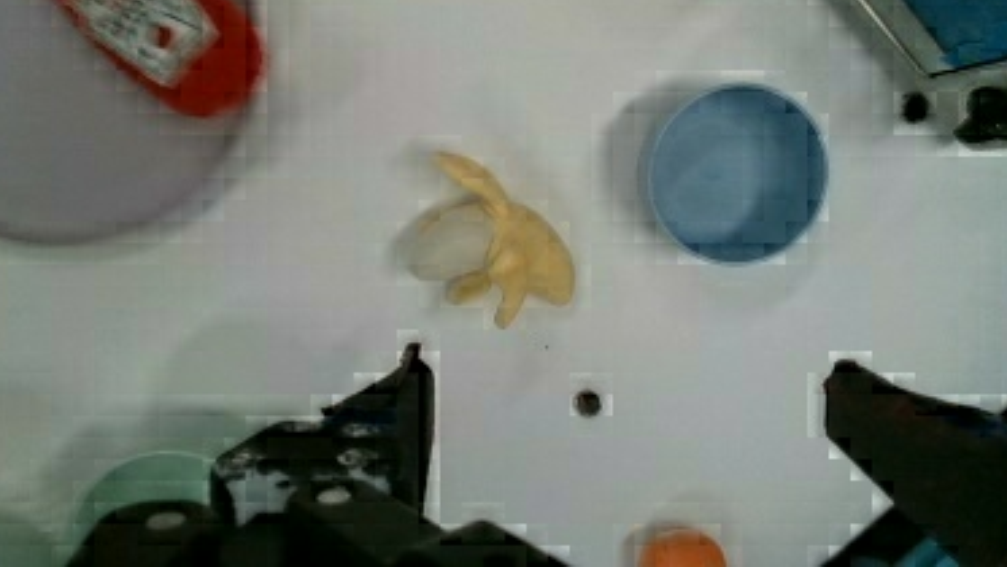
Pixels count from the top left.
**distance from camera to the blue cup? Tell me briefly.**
Maybe 0.525 m.

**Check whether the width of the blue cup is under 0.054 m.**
no

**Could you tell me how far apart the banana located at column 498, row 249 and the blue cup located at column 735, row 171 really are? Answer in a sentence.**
My estimate is 0.157 m.

